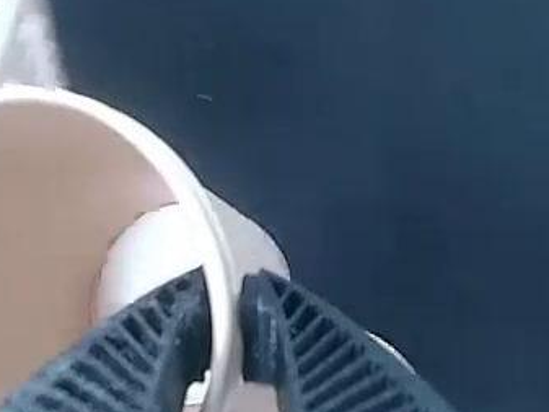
Of the surface at (67, 0) and the surface at (307, 316), the more remote from the camera is the surface at (67, 0).
Measured from the camera, the surface at (352, 223) is 0.37 m away.
The scene depth at the surface at (543, 2) is 0.42 m.
Looking through the camera, the surface at (538, 214) is about 0.38 m away.
The camera sees the surface at (383, 249) at a depth of 0.37 m.
The straight-line distance between the surface at (307, 316) and the surface at (538, 214) is 0.30 m.
The surface at (233, 15) appears at a camera distance of 0.39 m.
